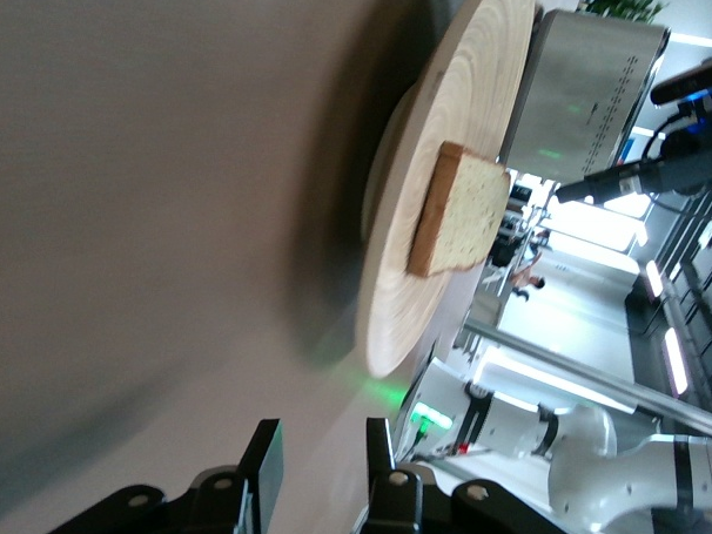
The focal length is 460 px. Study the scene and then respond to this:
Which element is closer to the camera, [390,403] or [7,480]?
[7,480]

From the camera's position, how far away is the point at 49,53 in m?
0.096

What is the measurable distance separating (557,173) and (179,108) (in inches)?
28.00

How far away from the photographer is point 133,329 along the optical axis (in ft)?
0.483

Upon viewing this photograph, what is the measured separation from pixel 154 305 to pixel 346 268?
170 millimetres

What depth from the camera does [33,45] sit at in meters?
0.093

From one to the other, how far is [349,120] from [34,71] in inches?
6.25

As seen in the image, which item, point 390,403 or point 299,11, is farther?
point 390,403

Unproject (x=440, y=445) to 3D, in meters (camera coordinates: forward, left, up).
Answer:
(0.901, -0.167, -0.356)

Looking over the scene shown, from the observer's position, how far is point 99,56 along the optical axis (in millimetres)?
106

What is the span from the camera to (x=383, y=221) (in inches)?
8.55

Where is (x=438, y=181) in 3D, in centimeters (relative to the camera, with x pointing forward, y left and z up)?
(30.1, -5.4, 5.6)

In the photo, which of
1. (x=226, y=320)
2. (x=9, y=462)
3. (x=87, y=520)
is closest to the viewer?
(x=87, y=520)

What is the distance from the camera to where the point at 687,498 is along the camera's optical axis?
73.5 centimetres

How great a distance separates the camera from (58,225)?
0.365 ft

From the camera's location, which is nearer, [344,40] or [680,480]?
[344,40]

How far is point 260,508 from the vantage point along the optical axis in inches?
4.95

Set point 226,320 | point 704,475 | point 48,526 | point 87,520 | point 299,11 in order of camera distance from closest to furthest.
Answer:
point 87,520
point 48,526
point 299,11
point 226,320
point 704,475

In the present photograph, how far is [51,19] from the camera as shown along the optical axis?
0.094 m

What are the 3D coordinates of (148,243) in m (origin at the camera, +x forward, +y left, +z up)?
(0.141, 0.064, 0.007)

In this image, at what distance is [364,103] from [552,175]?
0.584m

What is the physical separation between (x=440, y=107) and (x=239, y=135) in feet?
0.546

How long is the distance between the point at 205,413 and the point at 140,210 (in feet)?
0.371
